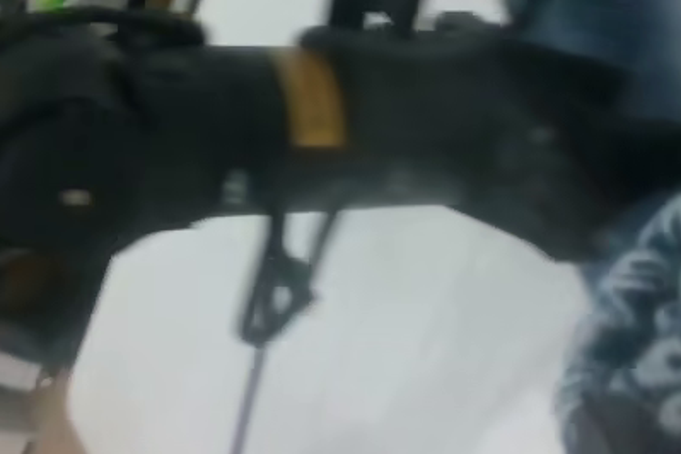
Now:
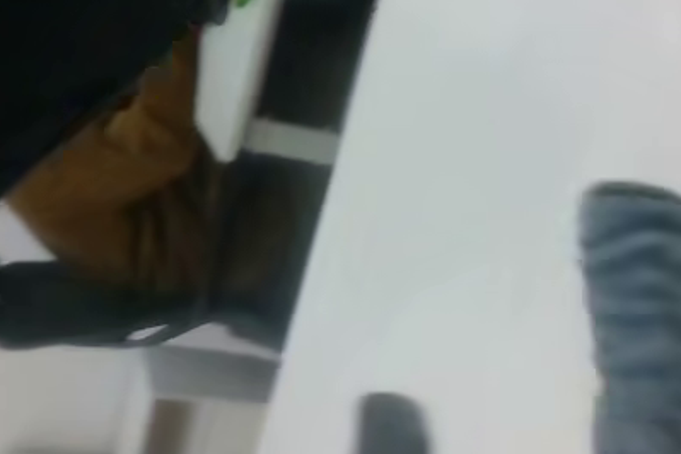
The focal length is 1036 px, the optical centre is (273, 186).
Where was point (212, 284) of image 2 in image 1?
out of view
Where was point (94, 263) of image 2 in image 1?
out of view
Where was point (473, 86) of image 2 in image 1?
hidden
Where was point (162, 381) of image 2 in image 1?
out of view
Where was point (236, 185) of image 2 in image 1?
hidden
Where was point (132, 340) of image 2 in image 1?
out of view
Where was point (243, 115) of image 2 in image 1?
hidden
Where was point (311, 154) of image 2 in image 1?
hidden
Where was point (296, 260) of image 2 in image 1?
[65, 274]
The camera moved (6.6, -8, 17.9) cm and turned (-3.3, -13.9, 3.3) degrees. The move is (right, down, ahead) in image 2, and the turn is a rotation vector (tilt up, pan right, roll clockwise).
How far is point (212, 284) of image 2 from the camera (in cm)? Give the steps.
Same point in image 1: out of view, so can't triangulate
Depth by eye ≈ 209.3 cm
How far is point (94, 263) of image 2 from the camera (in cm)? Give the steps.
Same point in image 1: out of view, so can't triangulate
Depth by eye ≈ 212.1 cm
